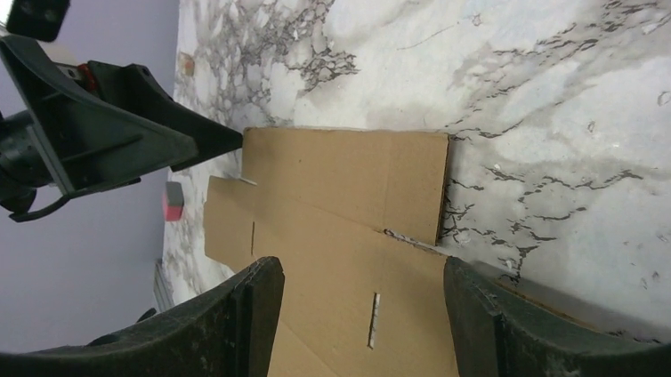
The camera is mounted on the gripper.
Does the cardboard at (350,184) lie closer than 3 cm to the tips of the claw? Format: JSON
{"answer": false}

